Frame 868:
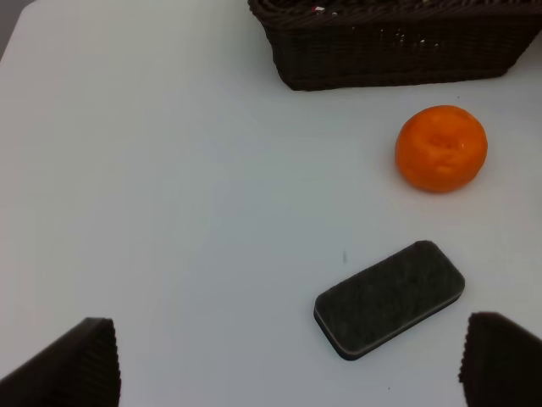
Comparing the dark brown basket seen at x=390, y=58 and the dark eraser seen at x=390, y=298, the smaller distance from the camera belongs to the dark eraser.
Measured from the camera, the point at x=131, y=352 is 37.0 cm away.
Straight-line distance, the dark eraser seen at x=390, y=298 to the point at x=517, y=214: 14.8 cm.
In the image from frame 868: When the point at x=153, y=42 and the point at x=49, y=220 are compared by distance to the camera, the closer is the point at x=49, y=220.
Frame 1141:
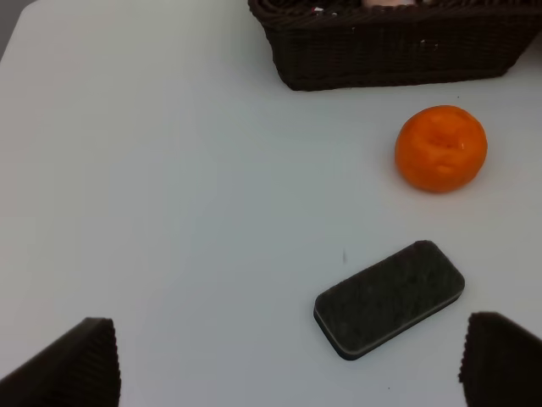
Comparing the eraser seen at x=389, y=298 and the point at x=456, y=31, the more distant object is the point at x=456, y=31.
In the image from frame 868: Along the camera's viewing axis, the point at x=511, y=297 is 39.7 cm out.
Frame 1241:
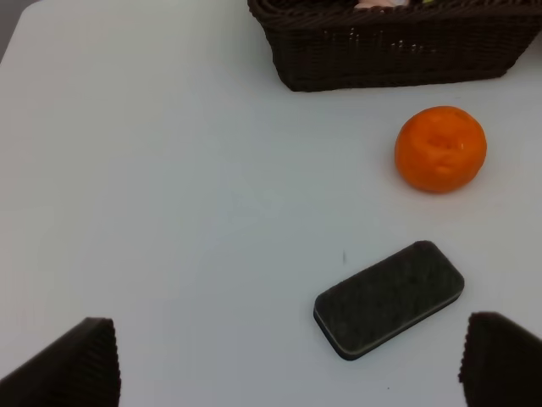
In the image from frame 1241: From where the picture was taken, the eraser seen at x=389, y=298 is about 37.9 cm away.
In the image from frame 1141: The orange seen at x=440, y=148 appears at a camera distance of 42.0 cm.
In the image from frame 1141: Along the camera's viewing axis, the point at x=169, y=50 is 55.7 cm out.
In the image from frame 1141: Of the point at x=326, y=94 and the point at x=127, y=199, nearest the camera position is the point at x=127, y=199.
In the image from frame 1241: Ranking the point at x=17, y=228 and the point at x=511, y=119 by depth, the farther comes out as the point at x=511, y=119.
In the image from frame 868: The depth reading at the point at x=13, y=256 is 41.5 cm.
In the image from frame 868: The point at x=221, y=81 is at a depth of 53.0 cm.
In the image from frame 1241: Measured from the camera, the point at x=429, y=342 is 37.7 cm away.
